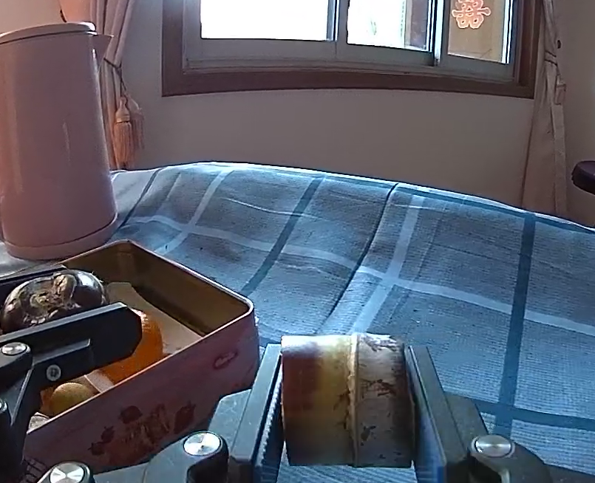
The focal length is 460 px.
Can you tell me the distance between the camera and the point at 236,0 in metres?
1.23

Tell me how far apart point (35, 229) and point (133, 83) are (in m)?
0.79

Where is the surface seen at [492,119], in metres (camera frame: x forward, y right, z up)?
(1.903, 0.892, 0.569)

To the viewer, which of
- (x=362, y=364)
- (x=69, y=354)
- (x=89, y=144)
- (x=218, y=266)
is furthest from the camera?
(x=89, y=144)

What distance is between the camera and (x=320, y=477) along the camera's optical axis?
18.9 centimetres

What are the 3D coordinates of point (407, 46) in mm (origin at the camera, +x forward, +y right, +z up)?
(1659, 427, 782)

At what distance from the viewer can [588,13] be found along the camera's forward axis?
1849 millimetres

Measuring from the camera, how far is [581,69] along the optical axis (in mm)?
1989

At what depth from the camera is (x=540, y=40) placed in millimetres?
1906

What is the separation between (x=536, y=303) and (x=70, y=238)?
42.4cm

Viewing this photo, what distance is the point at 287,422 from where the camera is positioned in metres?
0.09

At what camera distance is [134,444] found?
191mm

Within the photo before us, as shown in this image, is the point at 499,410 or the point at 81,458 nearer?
the point at 81,458

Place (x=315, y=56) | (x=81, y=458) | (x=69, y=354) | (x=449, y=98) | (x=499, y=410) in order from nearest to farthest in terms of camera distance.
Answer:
(x=69, y=354), (x=81, y=458), (x=499, y=410), (x=315, y=56), (x=449, y=98)

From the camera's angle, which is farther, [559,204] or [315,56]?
[559,204]

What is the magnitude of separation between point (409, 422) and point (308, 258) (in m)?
0.28

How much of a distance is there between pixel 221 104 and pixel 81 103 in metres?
0.87

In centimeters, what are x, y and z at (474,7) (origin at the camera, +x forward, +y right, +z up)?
(179.2, 79.8, 110.0)

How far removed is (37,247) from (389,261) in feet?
1.11

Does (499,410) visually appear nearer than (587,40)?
Yes

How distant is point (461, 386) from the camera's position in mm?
248

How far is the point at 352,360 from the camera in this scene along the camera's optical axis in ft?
0.31

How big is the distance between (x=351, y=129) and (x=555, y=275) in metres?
1.25
